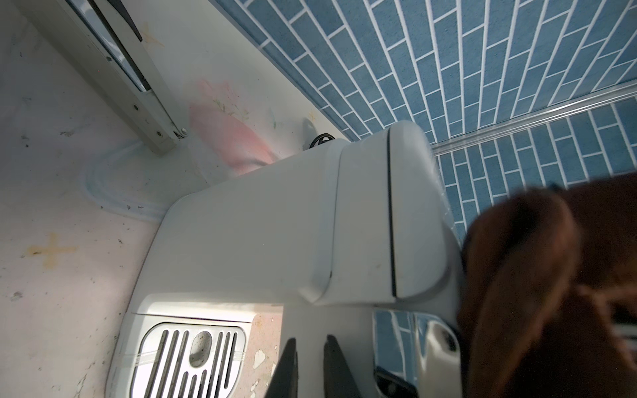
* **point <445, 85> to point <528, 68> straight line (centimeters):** 16.9
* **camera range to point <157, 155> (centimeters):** 22.7
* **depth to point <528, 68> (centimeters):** 50.0
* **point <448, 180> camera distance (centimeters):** 79.0
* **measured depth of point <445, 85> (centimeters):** 53.7
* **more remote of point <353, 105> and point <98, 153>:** point <353, 105>
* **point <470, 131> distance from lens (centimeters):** 73.9
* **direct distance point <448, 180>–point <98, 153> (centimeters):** 90.1
